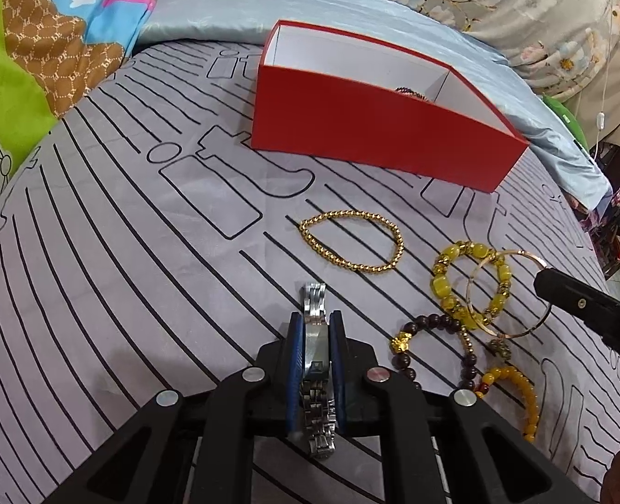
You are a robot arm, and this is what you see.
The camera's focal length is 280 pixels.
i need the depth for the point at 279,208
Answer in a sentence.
From the lens, the point at 279,208 is about 16.8 centimeters away.
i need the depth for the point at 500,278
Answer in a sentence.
From the lens, the point at 500,278 is about 17.6 centimeters away.
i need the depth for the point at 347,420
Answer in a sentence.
From the lens, the point at 347,420 is about 6.2 centimeters away.
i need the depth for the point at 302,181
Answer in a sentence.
From the lens, the point at 302,181 is about 18.3 centimeters away.
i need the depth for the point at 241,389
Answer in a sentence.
From the lens, the point at 241,389 is about 6.8 centimeters away.
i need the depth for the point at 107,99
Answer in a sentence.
From the lens, the point at 107,99 is about 20.2 centimeters away.
